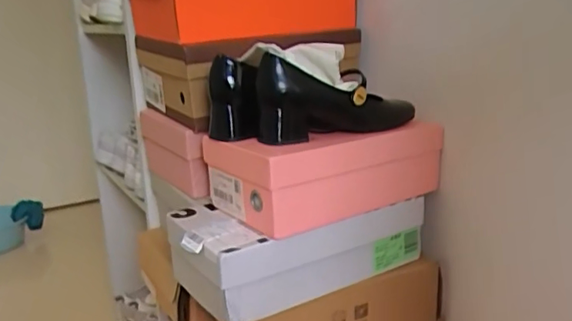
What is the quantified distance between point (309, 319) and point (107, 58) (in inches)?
35.52

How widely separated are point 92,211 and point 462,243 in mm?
1867

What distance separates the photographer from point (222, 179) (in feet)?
2.291

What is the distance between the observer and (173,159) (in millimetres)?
818

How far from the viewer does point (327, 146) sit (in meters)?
0.627

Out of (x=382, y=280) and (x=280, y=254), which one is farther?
(x=382, y=280)

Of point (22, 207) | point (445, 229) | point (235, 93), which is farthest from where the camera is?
point (22, 207)

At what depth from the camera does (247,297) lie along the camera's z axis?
605 millimetres

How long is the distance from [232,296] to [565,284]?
0.532 m

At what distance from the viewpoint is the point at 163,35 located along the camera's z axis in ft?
2.627

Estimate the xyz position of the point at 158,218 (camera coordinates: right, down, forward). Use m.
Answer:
(-0.228, 0.104, 0.960)

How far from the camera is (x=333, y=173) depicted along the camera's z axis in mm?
635

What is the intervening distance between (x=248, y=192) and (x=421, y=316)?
334mm

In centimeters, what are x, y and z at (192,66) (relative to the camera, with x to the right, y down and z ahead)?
(-12.9, -13.1, 74.8)

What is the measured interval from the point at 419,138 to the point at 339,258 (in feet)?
0.663

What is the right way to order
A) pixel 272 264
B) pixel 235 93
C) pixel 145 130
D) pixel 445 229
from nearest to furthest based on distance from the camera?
1. pixel 272 264
2. pixel 235 93
3. pixel 445 229
4. pixel 145 130

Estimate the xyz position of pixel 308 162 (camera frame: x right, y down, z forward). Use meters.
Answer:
(0.026, 0.002, 0.610)

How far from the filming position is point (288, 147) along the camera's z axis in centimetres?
62.6

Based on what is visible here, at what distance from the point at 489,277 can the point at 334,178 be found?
36.2 cm

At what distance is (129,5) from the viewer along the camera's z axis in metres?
0.914

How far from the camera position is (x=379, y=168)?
2.253ft

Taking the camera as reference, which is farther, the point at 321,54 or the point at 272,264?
the point at 321,54

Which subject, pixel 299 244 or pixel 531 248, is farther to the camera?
pixel 531 248
